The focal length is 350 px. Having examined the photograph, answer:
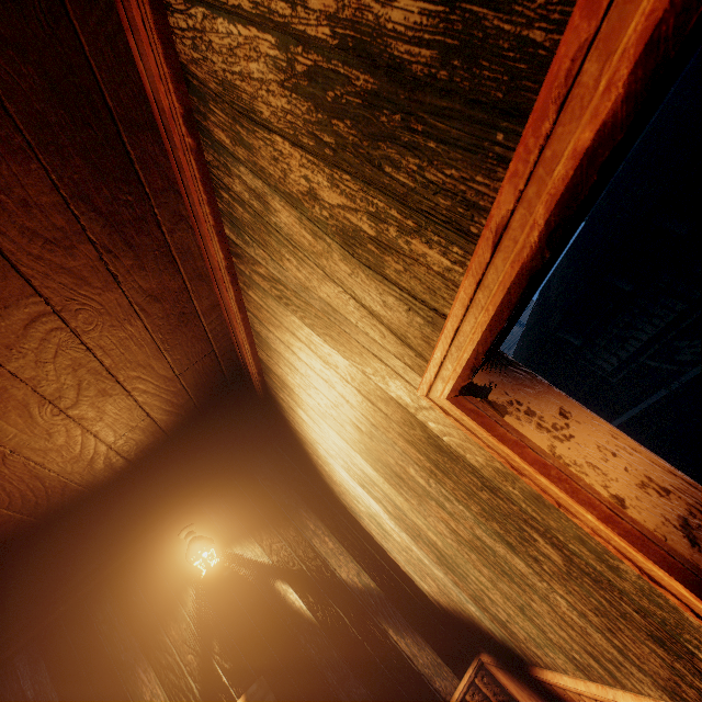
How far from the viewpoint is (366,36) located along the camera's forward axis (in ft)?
2.59

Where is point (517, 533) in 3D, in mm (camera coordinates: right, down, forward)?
(730, 802, 1542)

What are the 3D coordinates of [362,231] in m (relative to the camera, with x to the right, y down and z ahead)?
(0.04, -0.39, 1.16)

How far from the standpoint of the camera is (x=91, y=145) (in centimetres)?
149

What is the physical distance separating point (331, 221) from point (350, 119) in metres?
0.35

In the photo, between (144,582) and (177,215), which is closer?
(177,215)

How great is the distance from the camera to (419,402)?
1510 millimetres

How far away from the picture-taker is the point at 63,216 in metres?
1.57

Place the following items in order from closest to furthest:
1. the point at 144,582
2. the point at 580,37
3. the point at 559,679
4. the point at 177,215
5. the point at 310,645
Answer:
the point at 580,37 < the point at 177,215 < the point at 559,679 < the point at 310,645 < the point at 144,582

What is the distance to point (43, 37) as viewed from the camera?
4.00 ft

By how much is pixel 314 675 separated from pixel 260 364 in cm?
276

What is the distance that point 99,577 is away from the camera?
10.9 feet

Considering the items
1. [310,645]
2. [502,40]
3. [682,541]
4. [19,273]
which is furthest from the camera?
[310,645]

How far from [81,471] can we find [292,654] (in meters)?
2.41

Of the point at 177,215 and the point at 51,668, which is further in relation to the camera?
the point at 51,668

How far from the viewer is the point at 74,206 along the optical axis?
1.57 metres

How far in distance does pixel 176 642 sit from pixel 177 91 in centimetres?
415

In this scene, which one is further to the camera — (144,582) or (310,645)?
(144,582)

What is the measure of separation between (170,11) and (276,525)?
3.97 m

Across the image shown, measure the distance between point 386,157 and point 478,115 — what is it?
274mm

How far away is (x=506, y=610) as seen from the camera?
2.15 m

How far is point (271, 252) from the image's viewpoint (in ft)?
5.65

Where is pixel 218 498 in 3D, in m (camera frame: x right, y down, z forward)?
(-1.46, 1.63, 3.88)
